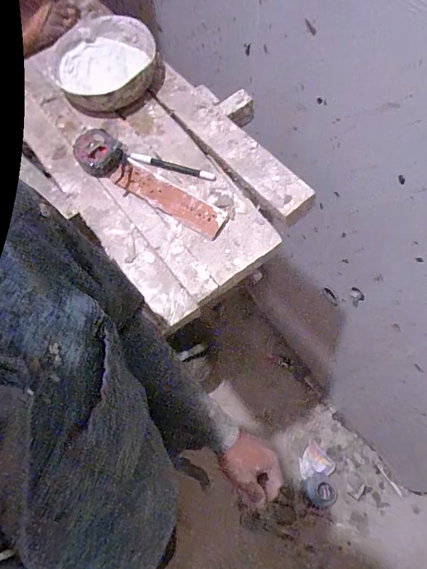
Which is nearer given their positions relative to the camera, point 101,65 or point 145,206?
point 145,206

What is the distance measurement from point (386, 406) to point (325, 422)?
0.415m

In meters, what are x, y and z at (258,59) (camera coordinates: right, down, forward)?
(0.090, -0.446, 0.771)

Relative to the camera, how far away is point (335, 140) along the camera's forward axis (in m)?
0.702

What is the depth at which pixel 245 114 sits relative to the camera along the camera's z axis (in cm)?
71.3

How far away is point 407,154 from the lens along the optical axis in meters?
0.605

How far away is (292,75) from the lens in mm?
714

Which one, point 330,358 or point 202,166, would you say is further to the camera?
point 330,358

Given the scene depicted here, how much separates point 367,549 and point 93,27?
1.566m

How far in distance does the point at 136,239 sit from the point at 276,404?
3.677 ft

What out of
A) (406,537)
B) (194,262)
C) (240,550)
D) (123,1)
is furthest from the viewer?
(240,550)

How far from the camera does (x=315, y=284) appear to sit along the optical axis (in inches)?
41.47

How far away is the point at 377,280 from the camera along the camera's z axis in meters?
0.824

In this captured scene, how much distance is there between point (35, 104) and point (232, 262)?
467 millimetres

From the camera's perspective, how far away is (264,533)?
133.5cm

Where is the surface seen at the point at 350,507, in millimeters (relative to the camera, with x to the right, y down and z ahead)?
(470, 763, 1332)

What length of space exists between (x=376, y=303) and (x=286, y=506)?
2.886 ft

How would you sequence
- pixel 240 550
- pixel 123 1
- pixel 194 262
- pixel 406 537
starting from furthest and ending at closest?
pixel 240 550, pixel 406 537, pixel 123 1, pixel 194 262

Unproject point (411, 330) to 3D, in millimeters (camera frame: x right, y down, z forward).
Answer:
(414, 96, 815)

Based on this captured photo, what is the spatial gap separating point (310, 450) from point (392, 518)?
1.022 feet

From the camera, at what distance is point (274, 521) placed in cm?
134.4

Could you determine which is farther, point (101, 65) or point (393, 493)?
point (393, 493)

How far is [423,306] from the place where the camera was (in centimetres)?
72.9
